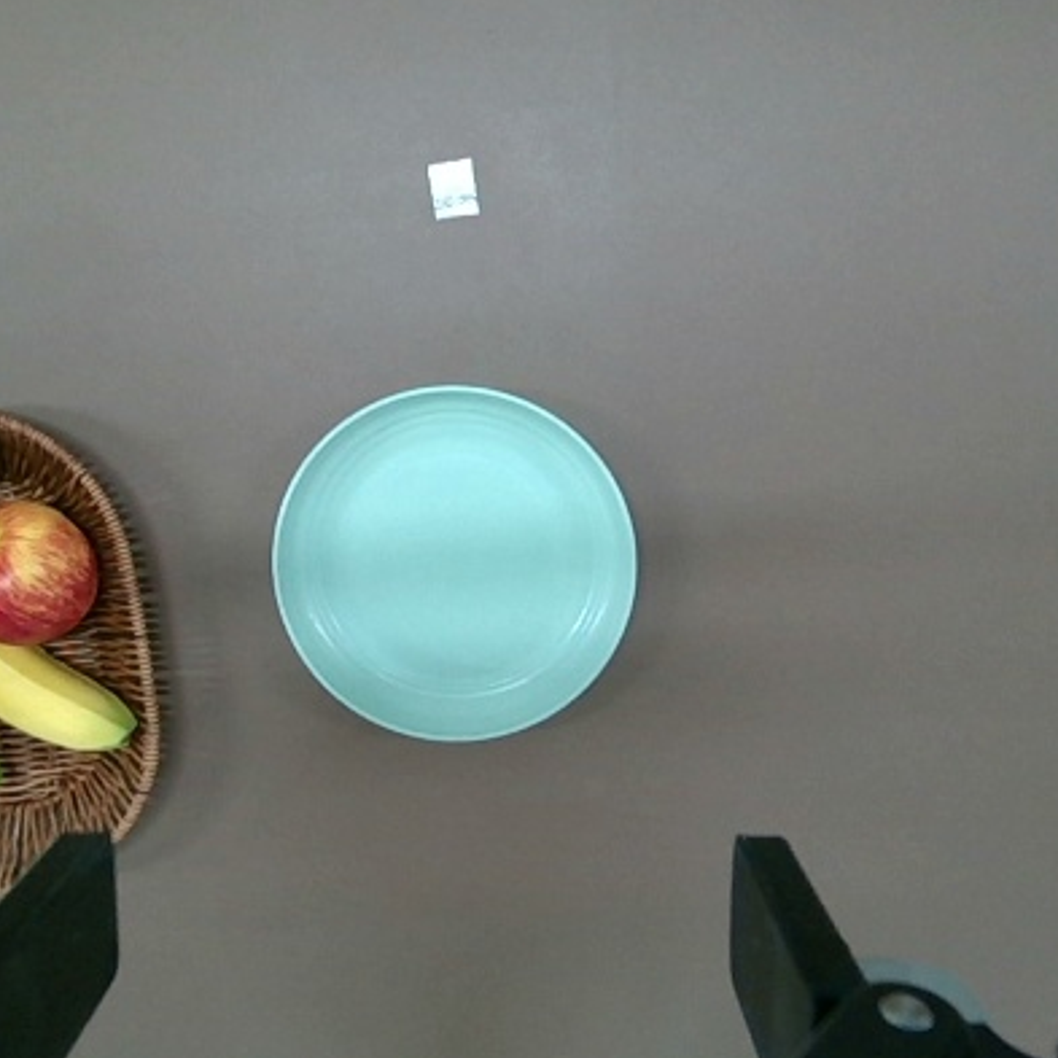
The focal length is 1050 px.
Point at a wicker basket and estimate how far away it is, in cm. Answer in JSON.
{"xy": [130, 625], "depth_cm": 57.9}
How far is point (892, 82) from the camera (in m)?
0.552
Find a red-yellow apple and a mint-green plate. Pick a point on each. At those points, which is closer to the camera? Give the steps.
Red-yellow apple: pixel (14, 574), depth ≈ 52.1 cm
Mint-green plate: pixel (456, 563), depth ≈ 58.8 cm
Compare the depths: 52.1 < 58.8
Closer to the camera: red-yellow apple
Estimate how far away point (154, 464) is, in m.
0.588
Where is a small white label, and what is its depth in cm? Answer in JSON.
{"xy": [450, 192], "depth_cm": 56.4}
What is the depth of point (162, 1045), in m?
0.636
